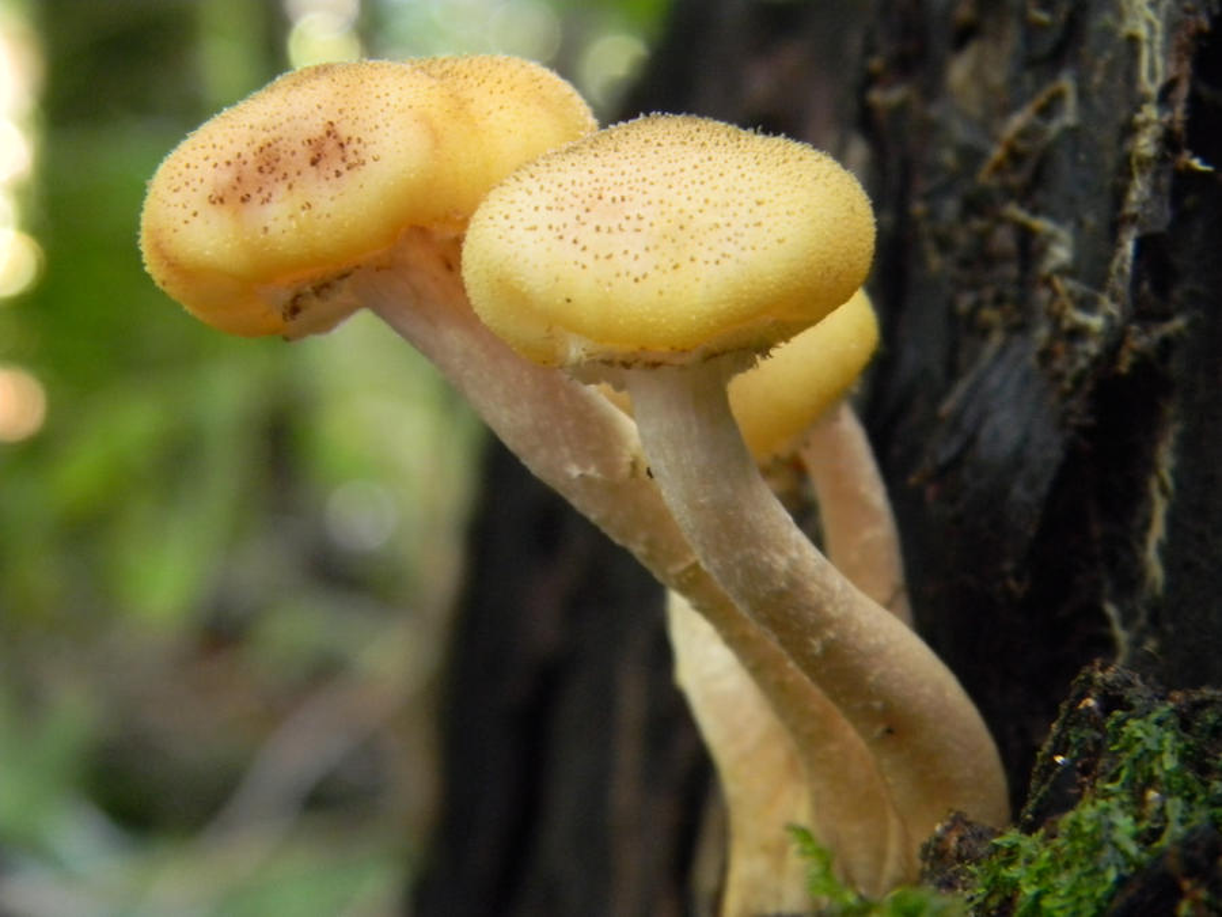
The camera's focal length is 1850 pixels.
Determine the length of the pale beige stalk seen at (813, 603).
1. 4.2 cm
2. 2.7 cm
1
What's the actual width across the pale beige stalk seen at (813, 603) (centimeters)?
0.7 cm
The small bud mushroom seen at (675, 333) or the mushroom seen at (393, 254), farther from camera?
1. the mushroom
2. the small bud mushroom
1
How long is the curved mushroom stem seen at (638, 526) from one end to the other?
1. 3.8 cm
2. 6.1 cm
2
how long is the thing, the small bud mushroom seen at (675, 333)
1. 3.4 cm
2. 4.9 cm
2
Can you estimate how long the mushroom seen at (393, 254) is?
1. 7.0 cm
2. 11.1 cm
1
